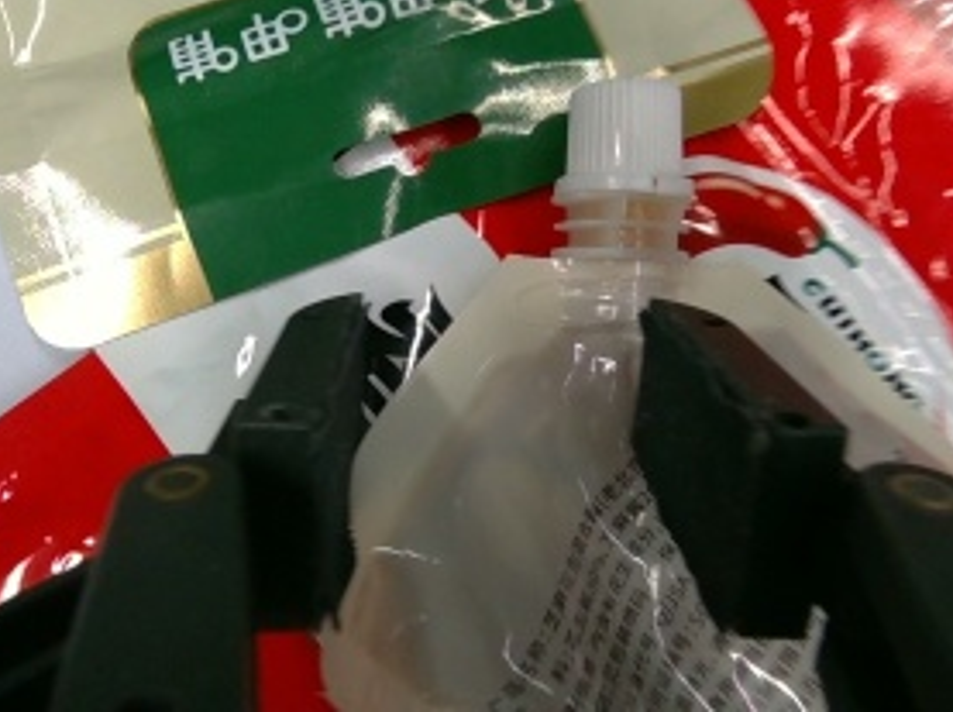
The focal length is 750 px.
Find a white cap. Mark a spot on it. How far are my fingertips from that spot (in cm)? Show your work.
Where the fingertips would meet: pixel (488, 342), depth ≈ 11.2 cm
White cap: pixel (624, 128), depth ≈ 9.5 cm
Ahead = object depth - fingertip depth = 9.5 - 11.2 = -1.7 cm
Right of the fingertips ≈ 1.6 cm
Down from the fingertips ≈ -2.8 cm
Total distance = sqrt(ahead^2 + right^2 + down^2) = sqrt((-1.7)^2 + 1.6^2 + (-2.8)^2) = 3.6 cm
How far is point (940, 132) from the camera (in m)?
0.14
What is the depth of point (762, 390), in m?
0.07
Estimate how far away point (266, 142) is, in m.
0.12
